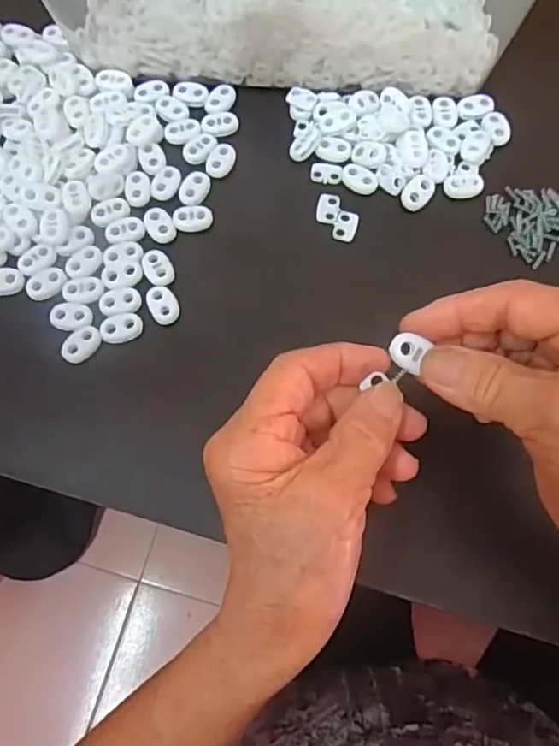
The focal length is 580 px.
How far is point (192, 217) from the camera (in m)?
0.33
